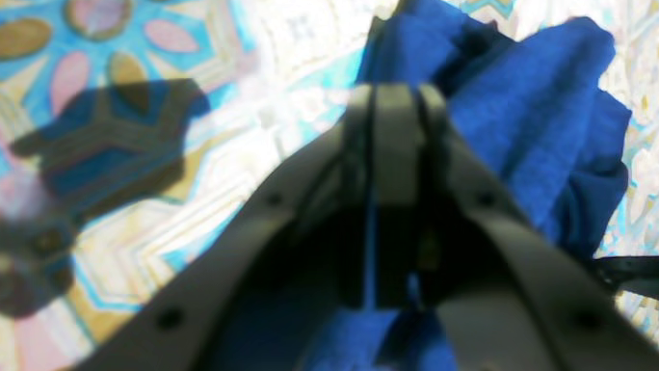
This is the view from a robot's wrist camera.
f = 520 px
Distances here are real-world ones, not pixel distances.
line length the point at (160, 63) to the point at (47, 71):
1.2 in
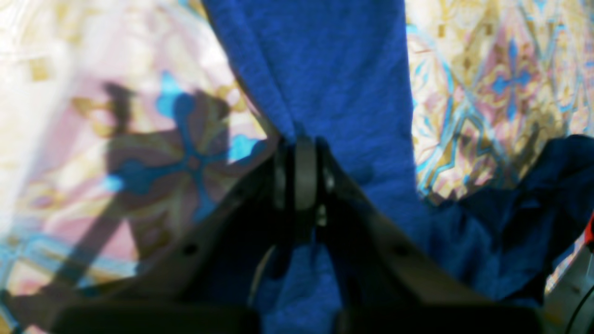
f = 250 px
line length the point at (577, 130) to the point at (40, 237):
21.3 in
